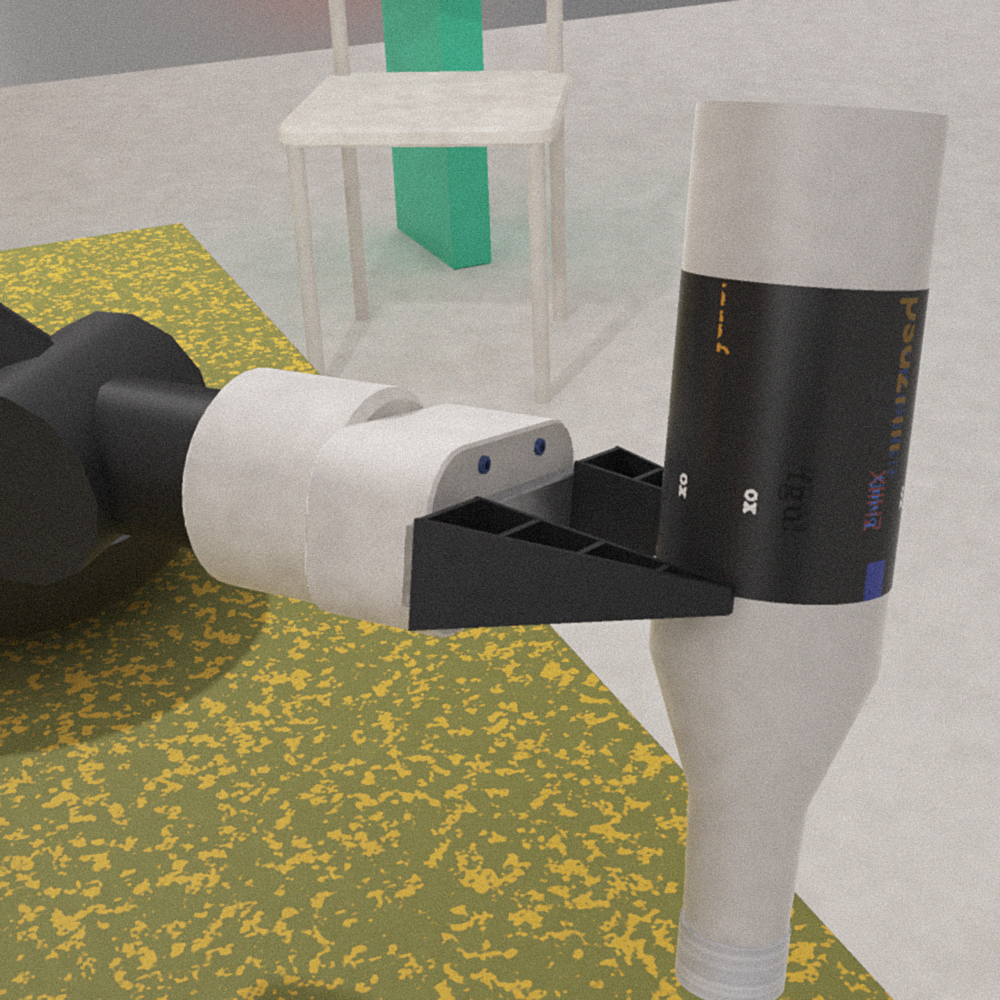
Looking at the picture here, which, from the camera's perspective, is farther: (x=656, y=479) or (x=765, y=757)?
(x=656, y=479)

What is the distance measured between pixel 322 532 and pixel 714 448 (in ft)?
0.35

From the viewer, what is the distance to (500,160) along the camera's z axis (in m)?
3.90

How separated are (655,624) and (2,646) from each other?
408 mm

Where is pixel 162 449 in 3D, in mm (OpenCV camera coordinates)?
(-100, -15, 445)

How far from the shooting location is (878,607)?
1.216 feet

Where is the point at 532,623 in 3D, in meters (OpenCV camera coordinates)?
(0.008, 0.030, 0.365)

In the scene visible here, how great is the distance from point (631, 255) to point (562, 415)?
826 millimetres

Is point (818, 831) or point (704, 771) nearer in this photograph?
point (704, 771)

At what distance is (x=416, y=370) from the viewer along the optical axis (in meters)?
2.65

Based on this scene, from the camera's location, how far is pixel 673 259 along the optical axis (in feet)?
10.31

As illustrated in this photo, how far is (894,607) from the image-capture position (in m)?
1.90

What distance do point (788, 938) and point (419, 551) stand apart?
0.15 m

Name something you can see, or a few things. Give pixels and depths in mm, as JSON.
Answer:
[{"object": "bottle", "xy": [785, 486], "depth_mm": 353}]

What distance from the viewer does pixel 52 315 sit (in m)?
1.08

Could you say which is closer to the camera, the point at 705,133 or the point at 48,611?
the point at 705,133

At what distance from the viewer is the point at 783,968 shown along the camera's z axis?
0.41 meters

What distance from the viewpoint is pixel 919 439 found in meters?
2.33
